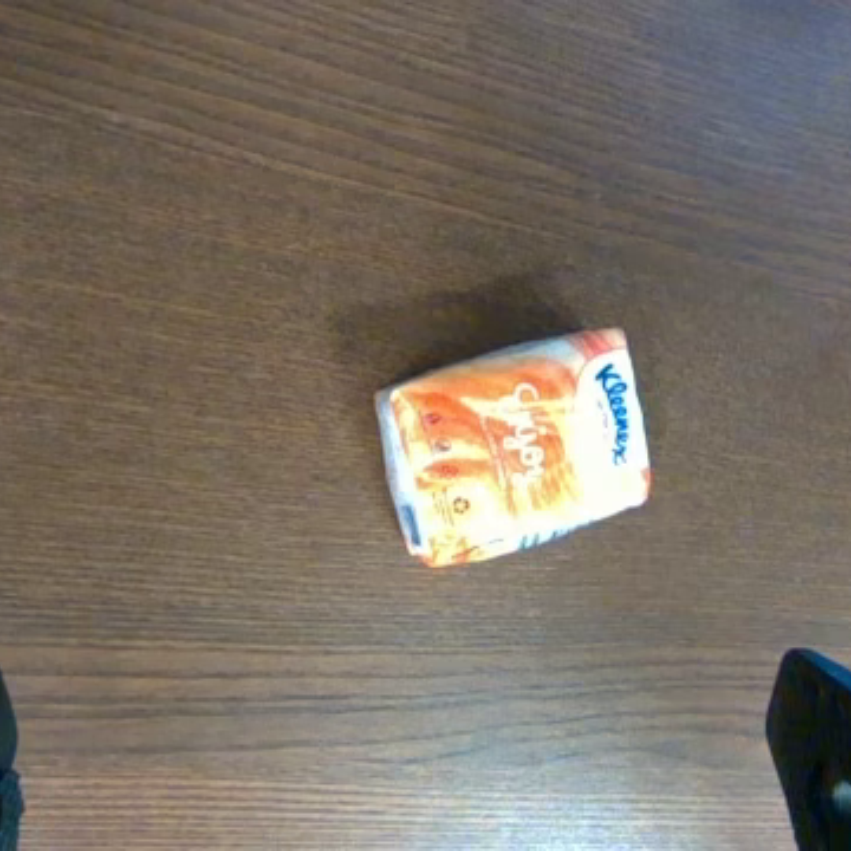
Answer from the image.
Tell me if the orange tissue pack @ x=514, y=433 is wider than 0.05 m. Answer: yes
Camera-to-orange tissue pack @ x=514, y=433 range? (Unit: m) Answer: 0.214 m
